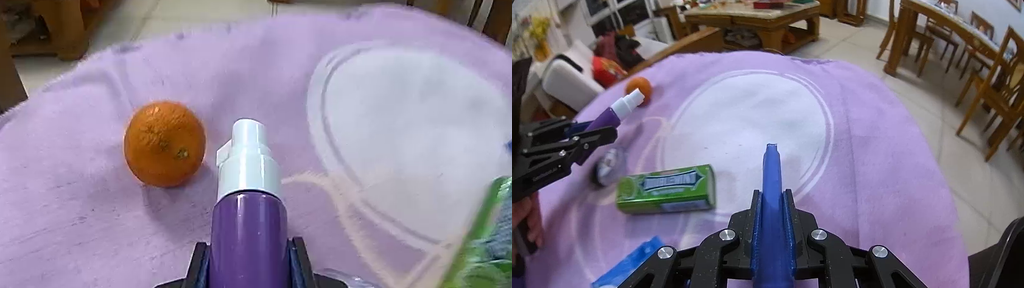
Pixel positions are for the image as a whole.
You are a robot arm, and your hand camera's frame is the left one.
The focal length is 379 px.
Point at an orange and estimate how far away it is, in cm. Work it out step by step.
Location: (165, 151)
Edge pixels: (164, 100), (164, 187)
Apparent size = 187 - 100 = 87 px
True size ~ 3.7 cm
Depth = focal length * true size / apparent size = 379 * 3.7 / 87 = 16.1 cm
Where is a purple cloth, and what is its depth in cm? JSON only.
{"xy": [27, 242], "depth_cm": 14.5}
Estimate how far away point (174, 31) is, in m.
1.610
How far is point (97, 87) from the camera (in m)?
0.207
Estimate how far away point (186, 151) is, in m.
0.154
